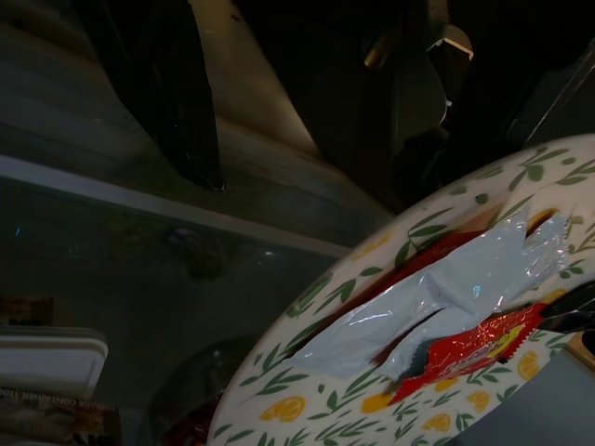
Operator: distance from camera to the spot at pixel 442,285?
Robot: Close to 0.105 m.
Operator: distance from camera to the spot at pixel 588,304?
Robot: Close to 0.169 m.
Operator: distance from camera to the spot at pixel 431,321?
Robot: Close to 0.120 m.
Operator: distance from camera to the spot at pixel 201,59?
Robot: Close to 0.084 m.
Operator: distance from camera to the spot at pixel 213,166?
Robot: Close to 0.105 m.
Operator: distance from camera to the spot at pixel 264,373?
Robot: Close to 0.109 m.
